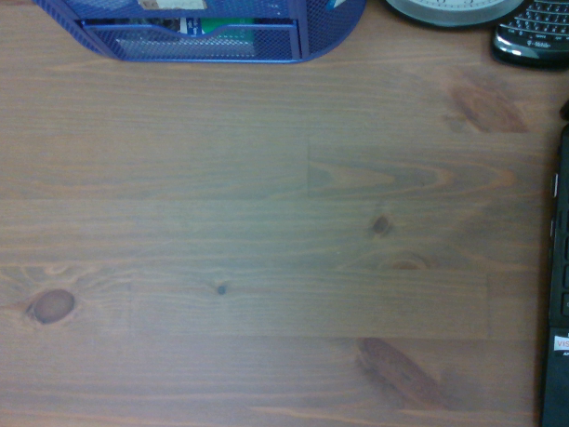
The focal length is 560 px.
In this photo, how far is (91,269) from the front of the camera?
0.377 m

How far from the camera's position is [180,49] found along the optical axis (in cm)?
36.7

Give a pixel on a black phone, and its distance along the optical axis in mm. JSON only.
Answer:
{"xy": [540, 33], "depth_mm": 352}

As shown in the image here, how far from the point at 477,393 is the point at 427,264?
84mm

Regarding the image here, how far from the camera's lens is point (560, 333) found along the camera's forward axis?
1.092ft

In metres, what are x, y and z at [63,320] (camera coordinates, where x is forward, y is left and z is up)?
(0.375, 0.145, -0.070)

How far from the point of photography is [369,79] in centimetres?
37.3

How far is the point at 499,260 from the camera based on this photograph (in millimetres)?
358

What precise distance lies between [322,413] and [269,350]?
2.02 inches

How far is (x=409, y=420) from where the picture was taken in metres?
0.354

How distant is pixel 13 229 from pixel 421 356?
0.919ft

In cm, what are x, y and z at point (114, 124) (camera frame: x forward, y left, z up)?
(38.3, 11.5, 6.0)

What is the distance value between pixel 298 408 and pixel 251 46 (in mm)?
232

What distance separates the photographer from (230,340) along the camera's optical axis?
1.204 ft

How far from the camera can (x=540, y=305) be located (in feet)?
1.158
